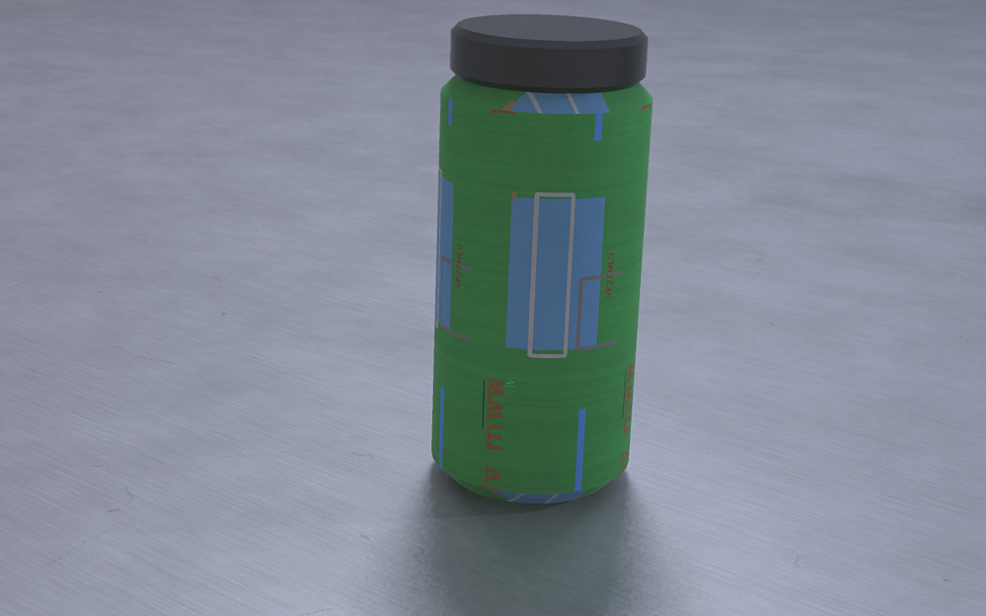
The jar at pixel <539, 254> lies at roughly 46.6 cm from the camera.
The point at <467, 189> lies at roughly 47.0 cm from the camera.
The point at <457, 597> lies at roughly 43.8 cm from the camera.
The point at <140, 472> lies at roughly 51.0 cm from the camera.
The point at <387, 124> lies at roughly 104.6 cm from the camera.
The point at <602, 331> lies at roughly 48.0 cm from the camera.
